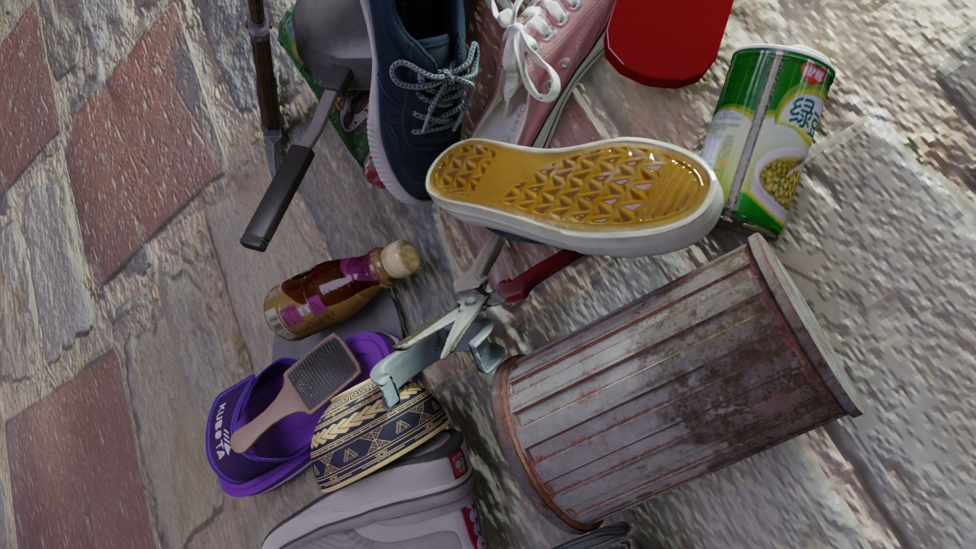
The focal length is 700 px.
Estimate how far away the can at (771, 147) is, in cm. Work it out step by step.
Edge pixels: (790, 45), (731, 221)
Actual size across the view ≈ 12.6 cm
Size in pixels = sqrt((790 - 731)^2 + (221 - 45)^2) = 186 px
Depth = focal length * actual size / size in pixels = 700 * 12.6 / 186 = 47.4 cm
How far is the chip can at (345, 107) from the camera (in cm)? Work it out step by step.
Edge pixels: (280, 22), (385, 187)
Actual size across the view ≈ 19.5 cm
Size in pixels = sqrt((385 - 280)^2 + (187 - 22)^2) = 196 px
Depth = focal length * actual size / size in pixels = 700 * 19.5 / 196 = 69.6 cm
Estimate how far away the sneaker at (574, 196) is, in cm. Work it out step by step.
Edge pixels: (429, 196), (723, 196)
Actual size across the view ≈ 21.5 cm
Size in pixels = 723 - 429 = 294 px
Depth = focal length * actual size / size in pixels = 700 * 21.5 / 294 = 51.2 cm
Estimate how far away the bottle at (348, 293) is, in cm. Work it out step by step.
Edge pixels: (267, 324), (417, 249)
Actual size across the view ≈ 15.7 cm
Size in pixels = sqrt((417 - 267)^2 + (324 - 249)^2) = 168 px
Depth = focal length * actual size / size in pixels = 700 * 15.7 / 168 = 65.4 cm
